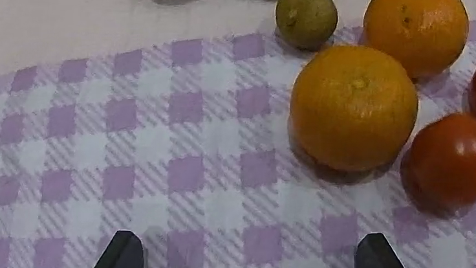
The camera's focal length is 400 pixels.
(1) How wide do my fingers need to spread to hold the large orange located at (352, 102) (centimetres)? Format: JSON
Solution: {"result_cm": 3.9}
